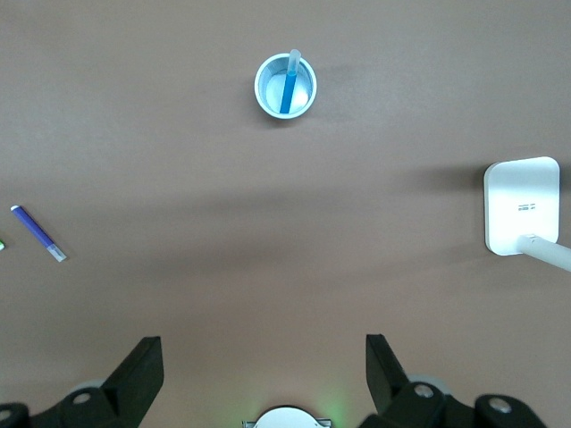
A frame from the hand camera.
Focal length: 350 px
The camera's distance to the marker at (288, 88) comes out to 53.1 cm.
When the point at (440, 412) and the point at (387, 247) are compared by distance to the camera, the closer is the point at (440, 412).
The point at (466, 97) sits 58.0 cm from the camera.
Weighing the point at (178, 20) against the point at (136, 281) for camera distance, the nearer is the point at (178, 20).
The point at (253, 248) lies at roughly 65.3 cm from the camera.
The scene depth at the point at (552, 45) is 55.7 cm.
